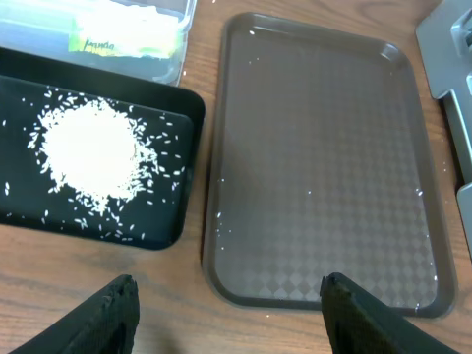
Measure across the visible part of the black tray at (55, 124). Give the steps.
True size ≈ 18.6 cm
Edge pixels: (38, 229), (66, 62)
Size in the image = √((66 - 38)² + (229 - 62)²) = 169 px
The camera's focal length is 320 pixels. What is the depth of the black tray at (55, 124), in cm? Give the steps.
Depth = focal length × true size / size in the image = 320 × 18.6 / 169 = 35.2 cm
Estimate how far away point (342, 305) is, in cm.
8.0
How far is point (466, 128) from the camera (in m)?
0.428
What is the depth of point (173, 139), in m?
0.383
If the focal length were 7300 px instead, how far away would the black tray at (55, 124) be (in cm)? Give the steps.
Depth = focal length × true size / size in the image = 7300 × 18.6 / 169 = 803.4 cm
